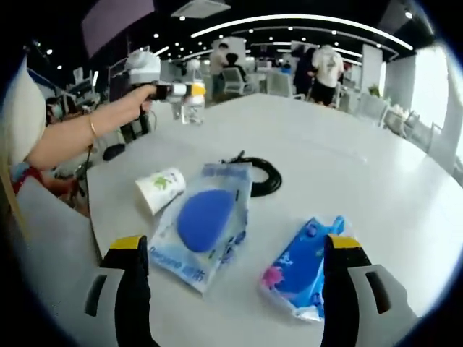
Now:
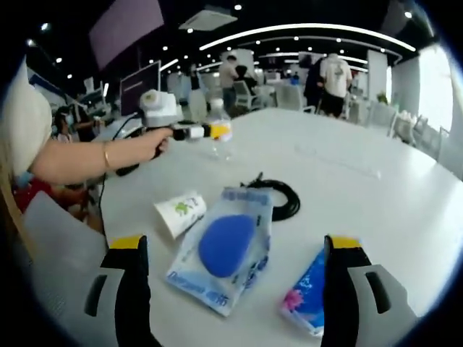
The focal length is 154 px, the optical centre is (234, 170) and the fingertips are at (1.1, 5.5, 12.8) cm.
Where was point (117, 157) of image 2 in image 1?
[102, 126]
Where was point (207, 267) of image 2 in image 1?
[185, 241]
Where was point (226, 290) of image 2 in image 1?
[202, 265]
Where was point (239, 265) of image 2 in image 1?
[216, 240]
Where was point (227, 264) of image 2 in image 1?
[205, 239]
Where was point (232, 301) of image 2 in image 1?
[208, 276]
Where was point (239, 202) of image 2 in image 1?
[219, 177]
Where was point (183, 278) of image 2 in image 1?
[161, 253]
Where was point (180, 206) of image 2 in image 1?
[160, 181]
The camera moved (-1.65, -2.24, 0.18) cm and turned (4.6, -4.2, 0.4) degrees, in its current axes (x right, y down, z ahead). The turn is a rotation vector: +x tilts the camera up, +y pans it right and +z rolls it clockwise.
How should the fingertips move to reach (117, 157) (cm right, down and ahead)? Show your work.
Match in image 1: (102, 126)
Lens distortion: significant, but it mostly cancels in the depth
With the camera's turn undone = (102, 126) rotated by (-4.6, 4.2, -0.4) degrees = (122, 142)
Shift in y = 142 − 157 = -15 px
Pixels from centre = 142 − 170 = -28 px
Depth = (focal length × move down − pixels from centre × move ahead) / shift = (154 × (-2.24) − (-28) × 0.18) / (-15) = (-344.96 − (-5.04)) / (-15) = -339.92 / (-15) = 22.7 cm
Right of the camera ≈ -22.0 cm
Down from the camera ≈ -2.4 cm
Offset = (right, down, depth) − fingertips = (-22.0, -2.4, 22.7) − (1.1, 5.5, 12.8) = (-23.1, -7.9, 9.9) cm
Between the fingers? no
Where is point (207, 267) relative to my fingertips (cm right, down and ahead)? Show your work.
Match in image 1: (185, 241)
Lens distortion: too large to triangulate
Estimated depth ≈ 18.3 cm
Right of the camera ≈ -3.8 cm
Down from the camera ≈ 13.6 cm
Offset = (right, down, depth) − fingertips = (-3.8, 13.6, 18.3) − (1.1, 5.5, 12.8) = (-4.9, 8.1, 5.5) cm
Between the fingers? no
